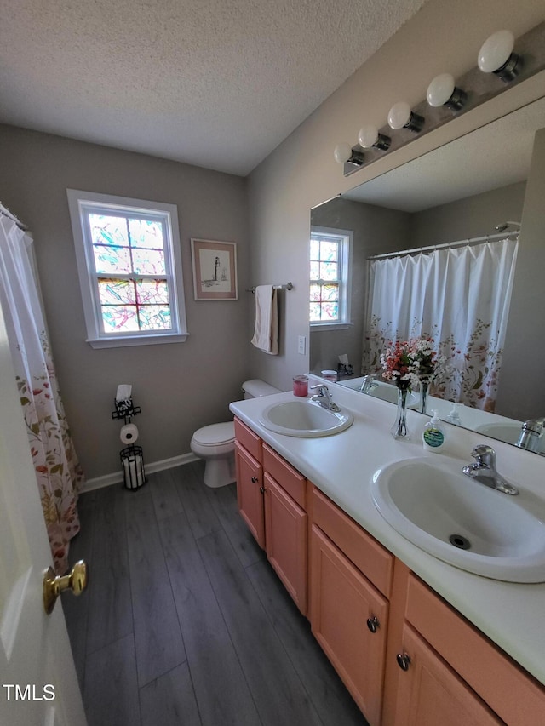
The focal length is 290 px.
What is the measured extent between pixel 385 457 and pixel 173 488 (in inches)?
71.3

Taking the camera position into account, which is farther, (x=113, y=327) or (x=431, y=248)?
(x=113, y=327)

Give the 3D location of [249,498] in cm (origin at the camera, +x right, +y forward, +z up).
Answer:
(-13, 164, -77)

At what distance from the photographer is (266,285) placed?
7.41 ft

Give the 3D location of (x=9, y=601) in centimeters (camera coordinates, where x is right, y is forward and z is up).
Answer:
(-38, 42, -35)

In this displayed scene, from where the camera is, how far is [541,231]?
35.2 inches

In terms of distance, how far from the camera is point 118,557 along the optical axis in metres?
1.68

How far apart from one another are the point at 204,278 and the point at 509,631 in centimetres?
248

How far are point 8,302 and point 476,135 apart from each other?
204cm

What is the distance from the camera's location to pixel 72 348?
207 cm

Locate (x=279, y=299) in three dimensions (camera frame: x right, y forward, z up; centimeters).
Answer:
(5, 217, 48)

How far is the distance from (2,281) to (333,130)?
70.6 inches

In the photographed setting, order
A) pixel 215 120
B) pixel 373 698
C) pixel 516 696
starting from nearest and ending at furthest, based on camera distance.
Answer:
pixel 516 696
pixel 373 698
pixel 215 120

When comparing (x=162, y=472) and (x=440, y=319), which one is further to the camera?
(x=162, y=472)

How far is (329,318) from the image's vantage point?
176 centimetres

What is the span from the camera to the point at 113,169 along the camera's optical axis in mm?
2016

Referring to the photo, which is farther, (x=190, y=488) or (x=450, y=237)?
(x=190, y=488)

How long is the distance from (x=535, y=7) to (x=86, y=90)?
1.85 metres

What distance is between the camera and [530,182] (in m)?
0.90

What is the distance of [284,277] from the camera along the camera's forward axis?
2.09 meters

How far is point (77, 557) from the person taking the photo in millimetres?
1682

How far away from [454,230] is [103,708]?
2217mm

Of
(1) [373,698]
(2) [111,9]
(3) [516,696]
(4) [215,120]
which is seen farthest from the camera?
(4) [215,120]
